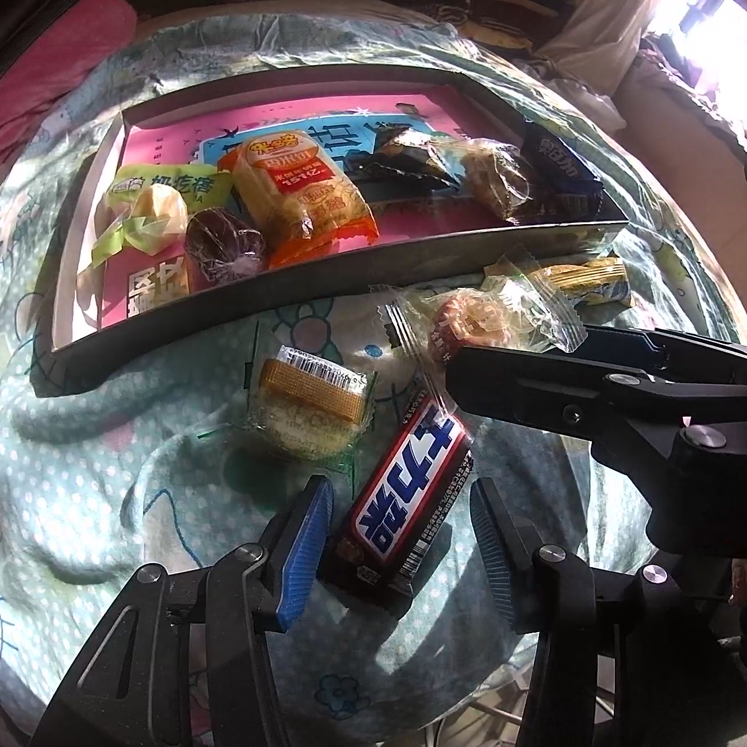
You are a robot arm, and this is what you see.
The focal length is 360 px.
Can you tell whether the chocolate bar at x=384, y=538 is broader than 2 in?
No.
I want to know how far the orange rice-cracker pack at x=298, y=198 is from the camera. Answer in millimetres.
126 mm.
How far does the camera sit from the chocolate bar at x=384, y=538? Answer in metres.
0.108 m.
